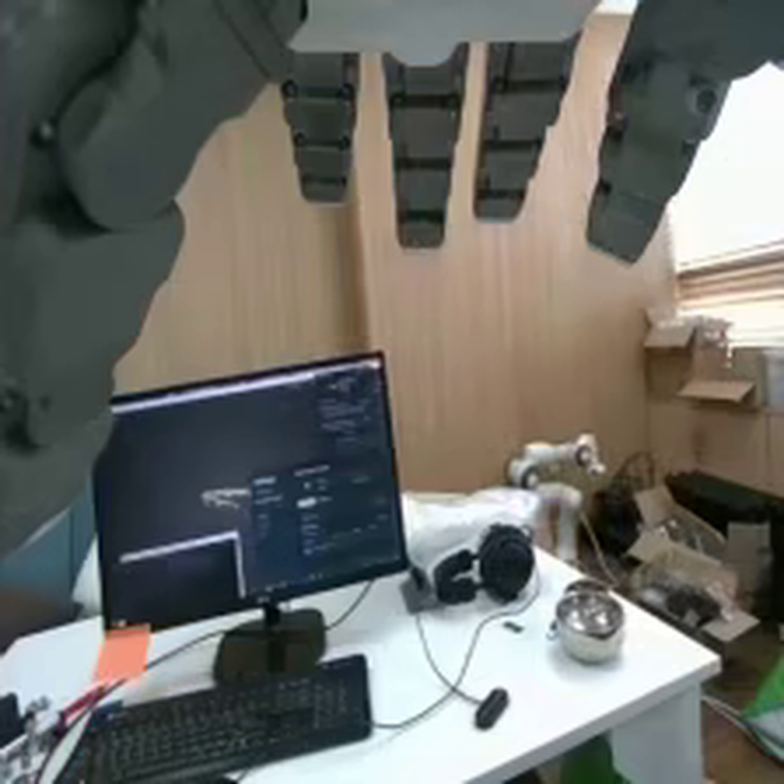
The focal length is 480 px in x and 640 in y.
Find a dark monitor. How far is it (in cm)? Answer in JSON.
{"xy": [225, 495], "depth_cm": 87.6}
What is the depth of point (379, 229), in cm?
249.7
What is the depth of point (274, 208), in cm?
253.1
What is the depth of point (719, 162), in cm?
295.0
